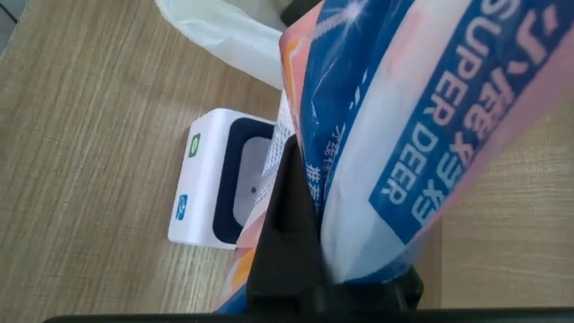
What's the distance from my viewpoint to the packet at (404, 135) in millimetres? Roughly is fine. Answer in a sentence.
The packet at (404, 135) sits about 51 mm away.
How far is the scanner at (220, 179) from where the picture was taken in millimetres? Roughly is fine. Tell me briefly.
Close to 186 mm.
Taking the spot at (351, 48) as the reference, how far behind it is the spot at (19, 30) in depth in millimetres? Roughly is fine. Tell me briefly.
Around 129 mm deeper.
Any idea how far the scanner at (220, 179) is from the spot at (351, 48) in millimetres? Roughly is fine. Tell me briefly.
About 141 mm, straight-line.
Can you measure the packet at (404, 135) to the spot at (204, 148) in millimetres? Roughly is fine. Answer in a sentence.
It's about 162 mm.
